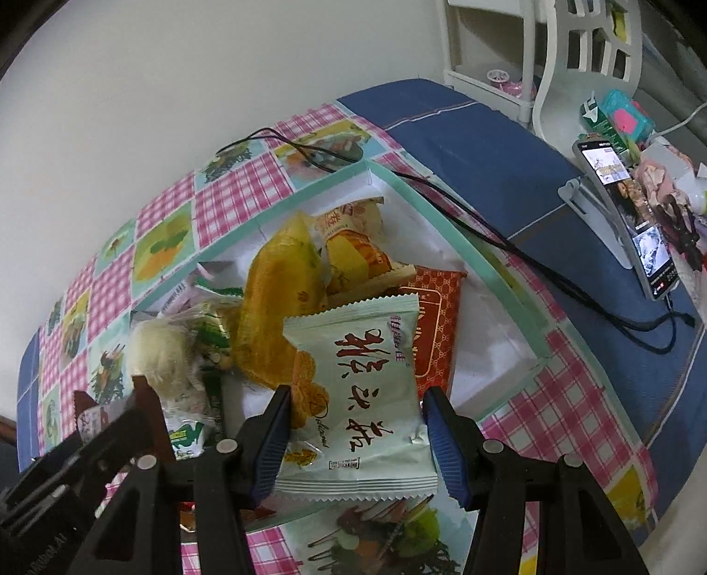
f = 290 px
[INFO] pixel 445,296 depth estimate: 0.183 metres
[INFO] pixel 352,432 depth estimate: 0.099 metres
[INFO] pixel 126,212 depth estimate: 0.372 metres
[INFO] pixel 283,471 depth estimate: 0.097 metres
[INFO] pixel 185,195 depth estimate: 0.353 metres
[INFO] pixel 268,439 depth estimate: 0.078 metres
